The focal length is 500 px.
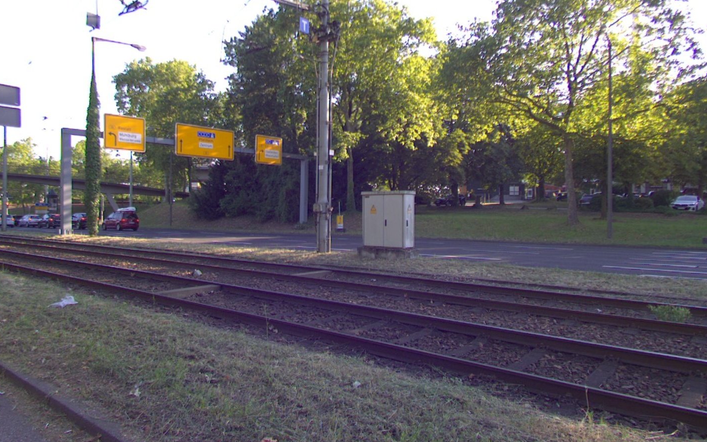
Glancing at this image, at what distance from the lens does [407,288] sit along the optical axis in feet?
33.5

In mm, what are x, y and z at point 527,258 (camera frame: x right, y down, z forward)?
(5742, 1200, 17146)

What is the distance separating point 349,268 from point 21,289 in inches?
282

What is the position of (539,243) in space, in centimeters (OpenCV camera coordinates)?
(952, 110, 2652)

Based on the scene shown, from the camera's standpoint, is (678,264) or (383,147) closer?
(678,264)

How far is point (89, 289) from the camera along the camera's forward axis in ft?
31.0

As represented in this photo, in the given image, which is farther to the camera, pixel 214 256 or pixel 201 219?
pixel 201 219

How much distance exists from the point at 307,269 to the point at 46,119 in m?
17.0

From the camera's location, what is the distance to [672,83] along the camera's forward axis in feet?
90.3

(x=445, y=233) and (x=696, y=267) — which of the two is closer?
(x=696, y=267)

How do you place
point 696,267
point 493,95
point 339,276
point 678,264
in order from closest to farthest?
point 339,276 < point 696,267 < point 678,264 < point 493,95

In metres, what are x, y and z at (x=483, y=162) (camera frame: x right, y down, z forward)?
(13.92, -6.21, 54.99)

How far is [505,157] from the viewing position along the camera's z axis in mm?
66559

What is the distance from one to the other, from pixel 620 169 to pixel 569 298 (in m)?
35.2

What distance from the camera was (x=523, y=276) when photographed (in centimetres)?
1057

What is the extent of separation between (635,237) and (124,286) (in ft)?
81.7

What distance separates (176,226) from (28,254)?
115 feet

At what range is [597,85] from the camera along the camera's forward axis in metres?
26.8

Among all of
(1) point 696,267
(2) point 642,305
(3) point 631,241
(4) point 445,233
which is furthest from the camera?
(4) point 445,233

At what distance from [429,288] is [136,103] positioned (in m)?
64.7

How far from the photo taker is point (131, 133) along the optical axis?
28531mm

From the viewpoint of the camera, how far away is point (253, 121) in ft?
150

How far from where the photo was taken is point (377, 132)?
141 feet
